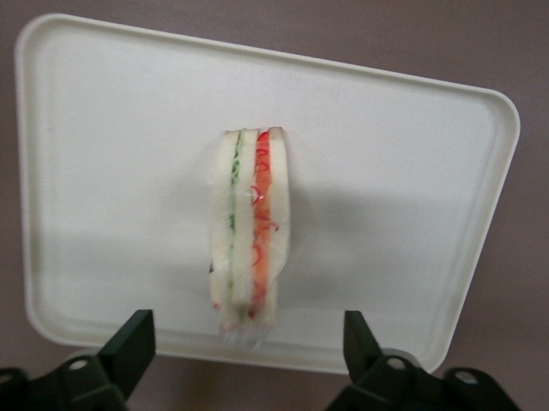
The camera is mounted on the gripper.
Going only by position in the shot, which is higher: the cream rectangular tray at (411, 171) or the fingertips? the cream rectangular tray at (411, 171)
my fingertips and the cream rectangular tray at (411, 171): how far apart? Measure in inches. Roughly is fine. 7
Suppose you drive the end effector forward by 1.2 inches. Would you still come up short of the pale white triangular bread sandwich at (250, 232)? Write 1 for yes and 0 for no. 1
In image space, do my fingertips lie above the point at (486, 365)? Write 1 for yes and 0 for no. 1
